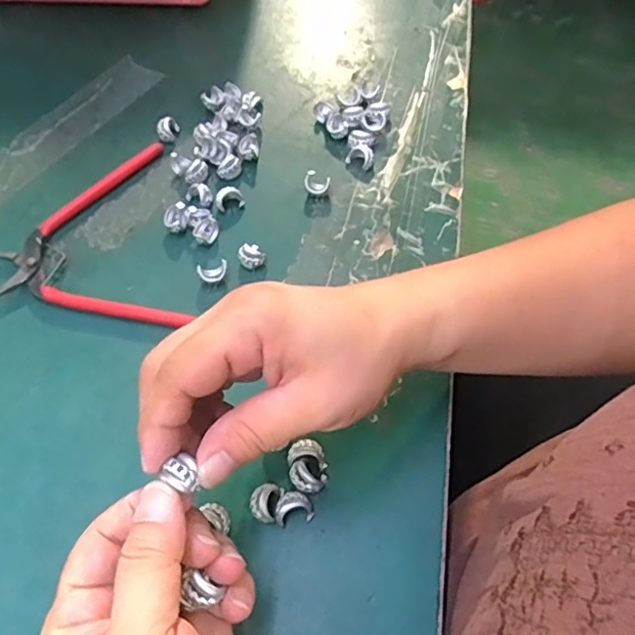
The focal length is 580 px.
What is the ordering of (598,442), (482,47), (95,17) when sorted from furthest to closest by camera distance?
(482,47) → (95,17) → (598,442)

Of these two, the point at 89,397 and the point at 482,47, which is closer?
the point at 89,397

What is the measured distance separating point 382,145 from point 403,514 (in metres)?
0.251

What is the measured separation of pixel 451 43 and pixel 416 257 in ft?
0.683

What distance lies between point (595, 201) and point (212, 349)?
1309mm

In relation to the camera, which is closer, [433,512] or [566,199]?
[433,512]

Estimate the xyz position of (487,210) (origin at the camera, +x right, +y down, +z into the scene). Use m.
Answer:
(0.378, -0.237, 1.286)

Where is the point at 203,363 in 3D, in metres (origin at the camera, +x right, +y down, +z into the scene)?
(-0.041, 0.017, 0.211)

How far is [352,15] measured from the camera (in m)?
0.477

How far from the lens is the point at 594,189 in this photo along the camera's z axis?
131.3 cm

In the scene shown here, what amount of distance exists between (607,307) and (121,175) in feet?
1.043

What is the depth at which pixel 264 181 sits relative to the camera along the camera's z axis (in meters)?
0.396

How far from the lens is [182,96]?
43.8 centimetres

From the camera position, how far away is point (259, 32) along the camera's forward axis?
47.7cm

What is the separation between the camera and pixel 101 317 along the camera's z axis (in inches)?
13.58

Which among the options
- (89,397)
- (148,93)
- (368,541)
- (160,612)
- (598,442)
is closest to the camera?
(160,612)

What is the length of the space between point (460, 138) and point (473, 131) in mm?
1066

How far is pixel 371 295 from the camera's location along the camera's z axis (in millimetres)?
239

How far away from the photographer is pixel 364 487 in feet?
0.963

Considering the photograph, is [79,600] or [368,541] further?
[368,541]

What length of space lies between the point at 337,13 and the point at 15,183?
28.7 centimetres

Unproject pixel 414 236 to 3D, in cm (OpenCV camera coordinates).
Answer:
(6.2, -5.1, 37.1)

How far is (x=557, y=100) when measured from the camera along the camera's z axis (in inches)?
56.81
